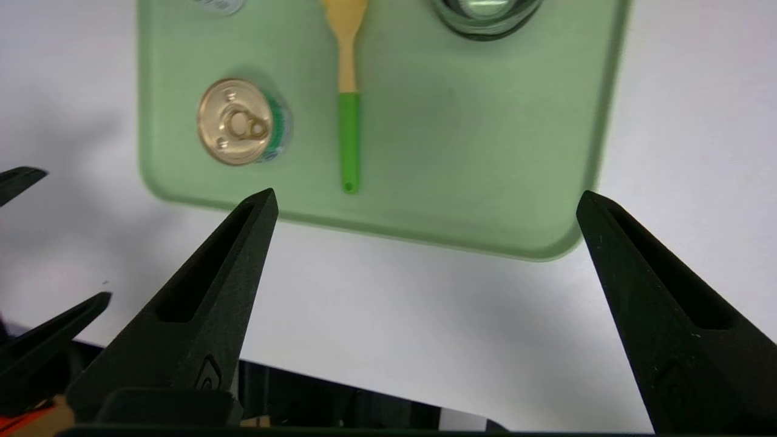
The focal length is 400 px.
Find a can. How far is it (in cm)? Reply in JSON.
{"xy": [244, 120], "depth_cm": 29.8}
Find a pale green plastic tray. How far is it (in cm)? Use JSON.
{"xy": [484, 111], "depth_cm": 28.6}
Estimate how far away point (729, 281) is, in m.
0.266
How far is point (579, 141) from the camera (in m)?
0.274
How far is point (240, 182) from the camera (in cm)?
34.5
